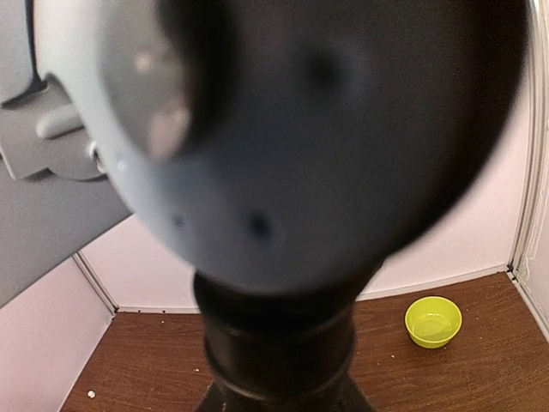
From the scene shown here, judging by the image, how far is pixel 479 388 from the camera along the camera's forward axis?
0.353m

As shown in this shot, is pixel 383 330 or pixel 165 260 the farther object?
pixel 165 260

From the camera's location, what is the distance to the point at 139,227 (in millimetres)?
649

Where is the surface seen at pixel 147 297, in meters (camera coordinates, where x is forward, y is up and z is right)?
(0.768, -0.274, -0.385)

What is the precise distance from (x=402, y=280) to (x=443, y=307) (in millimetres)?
140

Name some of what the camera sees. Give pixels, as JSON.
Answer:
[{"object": "blurred round knob", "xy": [283, 129]}]

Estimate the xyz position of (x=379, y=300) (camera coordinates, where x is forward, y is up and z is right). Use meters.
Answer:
(0.616, -0.221, 0.230)

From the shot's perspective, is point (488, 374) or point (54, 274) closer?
point (488, 374)

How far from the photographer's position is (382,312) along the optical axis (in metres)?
0.585

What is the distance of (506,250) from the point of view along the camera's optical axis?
0.562m

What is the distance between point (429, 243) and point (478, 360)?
0.275 meters

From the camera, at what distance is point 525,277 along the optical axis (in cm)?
53.3

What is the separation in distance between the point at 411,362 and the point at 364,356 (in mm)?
95

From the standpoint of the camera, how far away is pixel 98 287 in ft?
2.519

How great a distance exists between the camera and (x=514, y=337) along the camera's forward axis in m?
0.403

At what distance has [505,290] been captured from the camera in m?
0.506

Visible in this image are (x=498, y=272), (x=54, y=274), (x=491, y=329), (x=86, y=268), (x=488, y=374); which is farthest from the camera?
(x=86, y=268)

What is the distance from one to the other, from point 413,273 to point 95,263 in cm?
86.7
